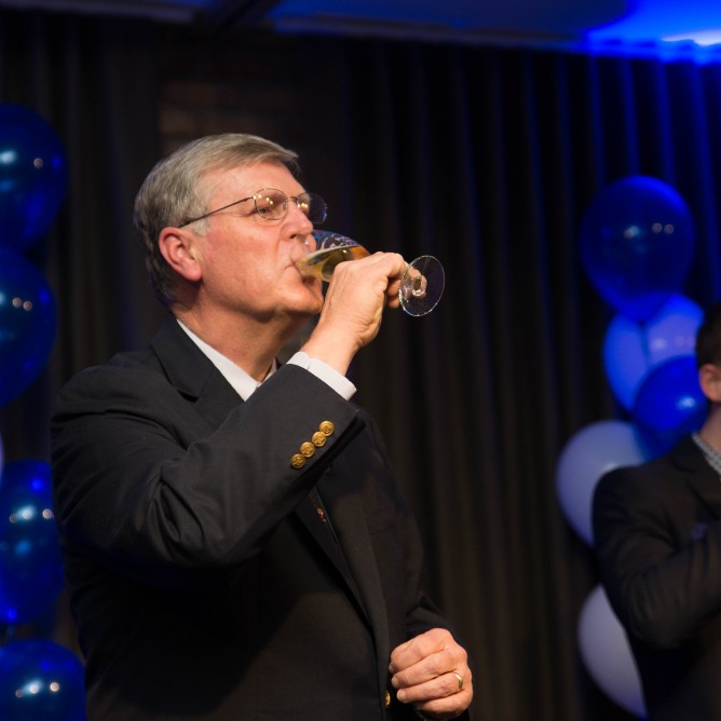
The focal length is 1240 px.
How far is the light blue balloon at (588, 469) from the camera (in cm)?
377.1
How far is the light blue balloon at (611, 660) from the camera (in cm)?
363.9
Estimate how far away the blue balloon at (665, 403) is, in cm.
359.2
